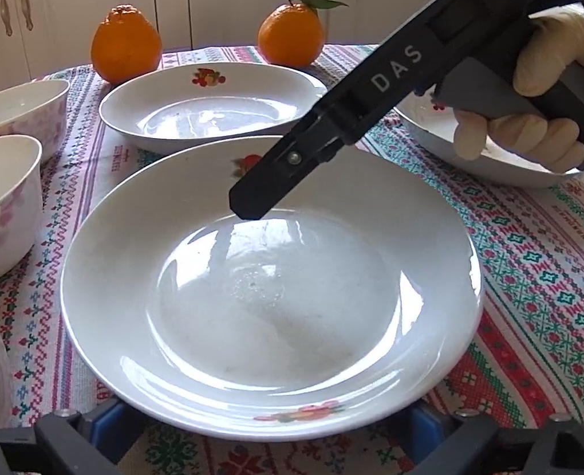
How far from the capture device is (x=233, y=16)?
1045mm

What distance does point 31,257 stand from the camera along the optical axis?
217 mm

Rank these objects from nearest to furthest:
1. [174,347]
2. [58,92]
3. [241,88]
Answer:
[174,347] < [58,92] < [241,88]

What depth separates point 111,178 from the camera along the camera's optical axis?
28.4 centimetres

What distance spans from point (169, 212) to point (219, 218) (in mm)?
26

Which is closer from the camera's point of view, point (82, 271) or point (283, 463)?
point (283, 463)

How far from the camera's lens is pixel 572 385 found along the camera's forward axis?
0.16 metres

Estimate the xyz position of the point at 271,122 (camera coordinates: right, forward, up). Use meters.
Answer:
(-0.016, 0.352, 0.098)

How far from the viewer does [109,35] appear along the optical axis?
1.309 ft

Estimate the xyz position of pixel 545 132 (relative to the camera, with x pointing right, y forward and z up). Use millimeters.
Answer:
(124, 178, 54)

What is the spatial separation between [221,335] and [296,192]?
0.09m

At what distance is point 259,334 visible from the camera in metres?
0.17

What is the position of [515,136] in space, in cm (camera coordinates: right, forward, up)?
(10.9, 18.4, 5.2)

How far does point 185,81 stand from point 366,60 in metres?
0.30

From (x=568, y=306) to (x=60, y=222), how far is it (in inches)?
12.23

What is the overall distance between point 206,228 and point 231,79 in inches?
9.39

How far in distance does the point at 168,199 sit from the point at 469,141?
5.92 inches

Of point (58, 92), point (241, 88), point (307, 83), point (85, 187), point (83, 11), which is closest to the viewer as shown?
point (85, 187)

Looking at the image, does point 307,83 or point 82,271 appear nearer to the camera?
point 82,271

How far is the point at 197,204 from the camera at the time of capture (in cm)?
21.4

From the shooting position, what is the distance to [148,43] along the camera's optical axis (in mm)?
424

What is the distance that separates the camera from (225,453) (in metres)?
0.14
